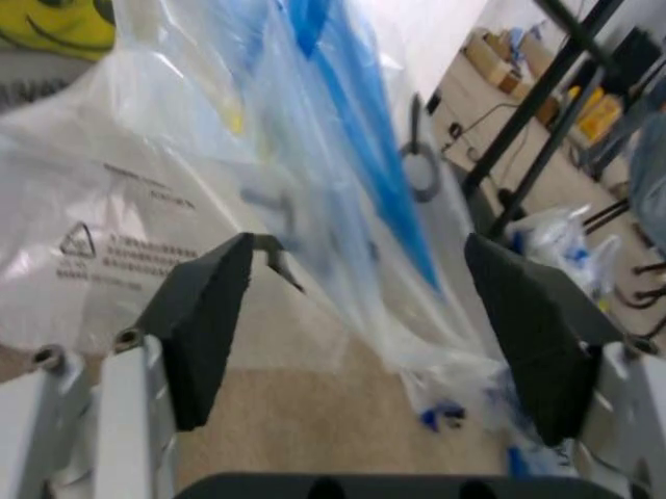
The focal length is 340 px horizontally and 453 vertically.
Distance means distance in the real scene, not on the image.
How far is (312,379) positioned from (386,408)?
6.60 inches

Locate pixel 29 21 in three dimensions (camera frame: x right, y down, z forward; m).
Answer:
(-0.198, -0.113, 0.219)

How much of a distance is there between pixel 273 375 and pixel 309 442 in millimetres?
105

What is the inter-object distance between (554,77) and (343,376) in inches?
36.51

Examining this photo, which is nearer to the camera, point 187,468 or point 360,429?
point 187,468

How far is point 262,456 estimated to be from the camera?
51.2 cm

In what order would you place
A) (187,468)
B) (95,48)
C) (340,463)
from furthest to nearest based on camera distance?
(340,463) → (187,468) → (95,48)

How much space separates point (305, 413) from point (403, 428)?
0.717ft

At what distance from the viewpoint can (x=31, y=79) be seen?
237mm

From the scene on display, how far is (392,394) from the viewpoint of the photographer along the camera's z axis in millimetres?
710

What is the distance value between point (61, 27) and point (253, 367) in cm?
43.8

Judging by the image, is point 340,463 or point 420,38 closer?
point 420,38

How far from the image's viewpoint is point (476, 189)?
1292 mm

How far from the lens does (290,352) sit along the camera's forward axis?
630 mm

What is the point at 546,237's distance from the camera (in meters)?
0.994

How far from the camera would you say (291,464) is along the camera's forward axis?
20.81 inches

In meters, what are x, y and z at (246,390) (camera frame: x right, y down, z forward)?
(-0.138, 0.171, 0.549)

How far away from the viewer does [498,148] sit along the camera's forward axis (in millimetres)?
1202

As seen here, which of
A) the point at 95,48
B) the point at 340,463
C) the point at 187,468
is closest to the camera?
the point at 95,48

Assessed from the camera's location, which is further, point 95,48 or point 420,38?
point 420,38

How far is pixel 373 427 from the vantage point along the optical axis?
0.646 metres

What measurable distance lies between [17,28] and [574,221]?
1.240 m

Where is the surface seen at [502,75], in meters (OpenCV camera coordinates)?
(1.343, -1.033, 2.614)
